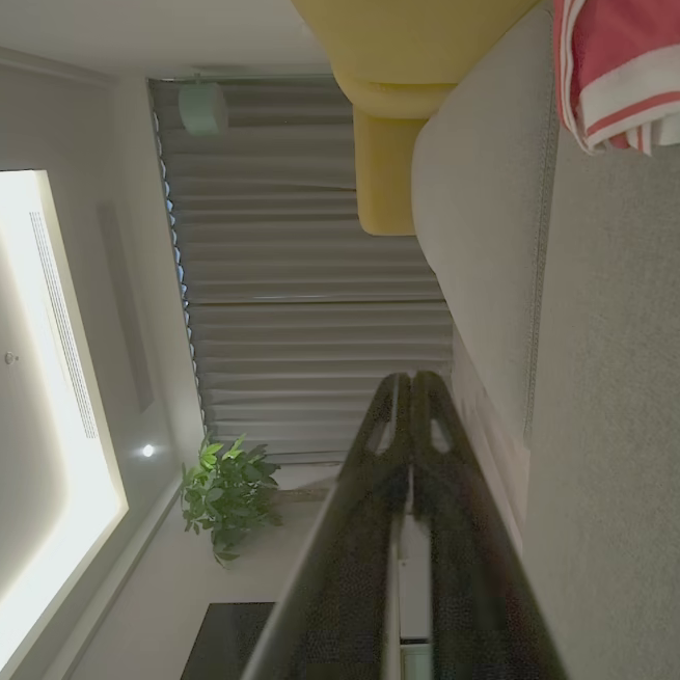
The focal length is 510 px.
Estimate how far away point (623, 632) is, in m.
0.260
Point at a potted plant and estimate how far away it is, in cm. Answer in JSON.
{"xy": [227, 491], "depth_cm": 333.2}
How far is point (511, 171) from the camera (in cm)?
60.3
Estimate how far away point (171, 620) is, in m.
2.901
